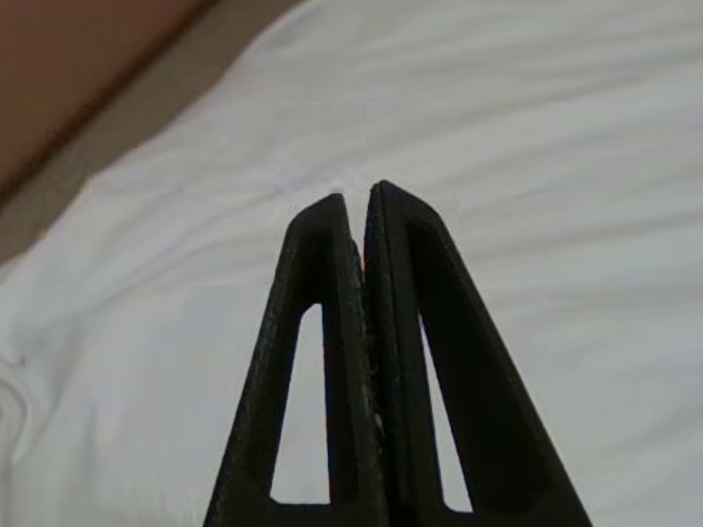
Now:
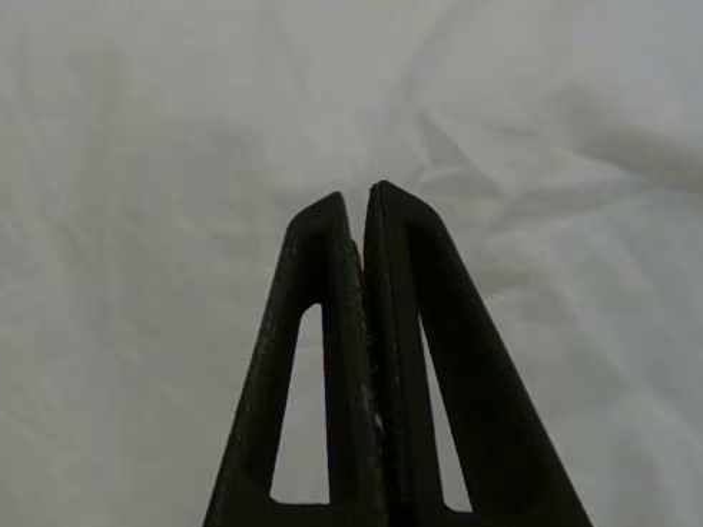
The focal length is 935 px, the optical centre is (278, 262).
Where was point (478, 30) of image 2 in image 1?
out of view
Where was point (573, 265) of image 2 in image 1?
out of view
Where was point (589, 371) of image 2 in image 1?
out of view
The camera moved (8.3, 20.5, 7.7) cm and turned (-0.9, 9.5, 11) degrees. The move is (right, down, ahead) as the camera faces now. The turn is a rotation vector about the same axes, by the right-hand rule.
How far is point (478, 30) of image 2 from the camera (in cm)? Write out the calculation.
Same point in image 1: out of view, so can't triangulate
Depth by eye: about 33.7 cm
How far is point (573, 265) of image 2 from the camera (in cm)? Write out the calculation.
Same point in image 1: out of view, so can't triangulate
Depth by eye: about 32.2 cm
